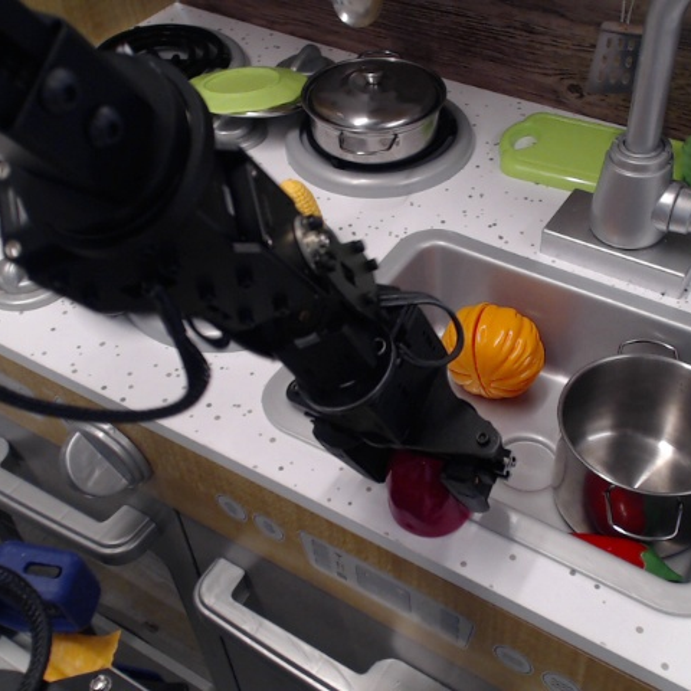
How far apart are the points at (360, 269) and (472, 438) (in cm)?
8.4
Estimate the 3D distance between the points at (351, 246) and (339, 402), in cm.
5.7
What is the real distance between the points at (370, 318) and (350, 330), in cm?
0.8
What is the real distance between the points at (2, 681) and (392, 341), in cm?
16.6
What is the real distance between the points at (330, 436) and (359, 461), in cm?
2.4
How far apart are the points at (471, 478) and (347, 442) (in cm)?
6.3
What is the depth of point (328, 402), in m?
0.317
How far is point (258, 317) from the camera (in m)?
0.312
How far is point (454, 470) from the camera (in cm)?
35.3
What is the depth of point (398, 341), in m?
0.332
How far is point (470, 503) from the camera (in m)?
0.380
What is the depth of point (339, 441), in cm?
38.3
